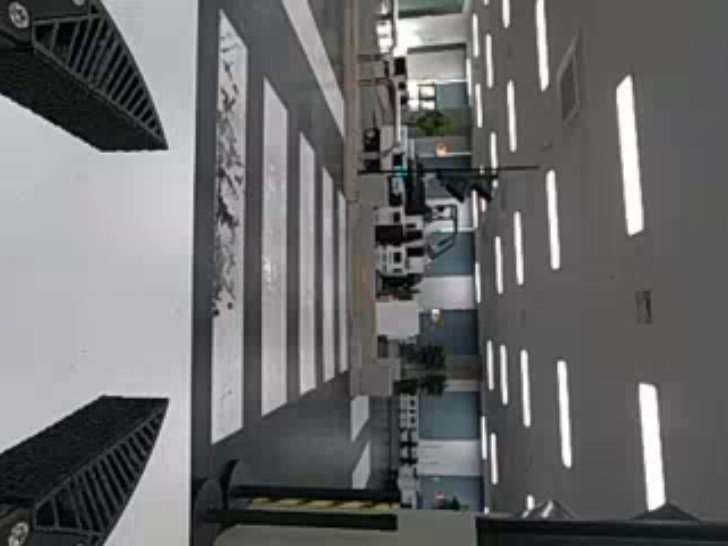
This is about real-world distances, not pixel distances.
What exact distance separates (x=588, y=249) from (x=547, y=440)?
10.399 ft

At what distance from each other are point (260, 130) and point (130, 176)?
2876 mm

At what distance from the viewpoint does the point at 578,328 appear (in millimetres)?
5511

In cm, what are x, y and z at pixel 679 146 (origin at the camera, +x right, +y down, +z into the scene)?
(206.4, -83.0, 330.9)

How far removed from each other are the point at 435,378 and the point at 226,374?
40.684ft

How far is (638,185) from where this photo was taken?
12.893 feet

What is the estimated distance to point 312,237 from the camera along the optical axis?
464.8 cm

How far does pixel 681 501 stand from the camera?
3371 millimetres

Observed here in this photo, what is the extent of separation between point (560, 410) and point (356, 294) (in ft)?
9.987

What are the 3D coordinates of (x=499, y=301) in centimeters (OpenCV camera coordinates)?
(299.9, 63.4, 1115.8)

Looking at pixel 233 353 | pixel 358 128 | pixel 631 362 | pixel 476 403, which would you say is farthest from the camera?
pixel 476 403

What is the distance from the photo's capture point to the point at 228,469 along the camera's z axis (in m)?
2.562

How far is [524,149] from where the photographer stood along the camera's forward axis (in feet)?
26.555

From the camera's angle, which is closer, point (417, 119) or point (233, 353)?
point (233, 353)

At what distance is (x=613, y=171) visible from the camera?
4.431 m

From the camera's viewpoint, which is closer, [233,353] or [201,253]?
[201,253]

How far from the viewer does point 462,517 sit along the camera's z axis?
272.3 centimetres

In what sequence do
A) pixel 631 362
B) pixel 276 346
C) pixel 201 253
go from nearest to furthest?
pixel 201 253 → pixel 276 346 → pixel 631 362

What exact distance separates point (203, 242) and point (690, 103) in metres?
3.069

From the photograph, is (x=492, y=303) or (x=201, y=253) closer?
(x=201, y=253)

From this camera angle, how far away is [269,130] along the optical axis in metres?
3.395

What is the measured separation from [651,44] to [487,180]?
2.973m

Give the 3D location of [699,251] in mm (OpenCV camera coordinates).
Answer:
(2046, -133, 3090)
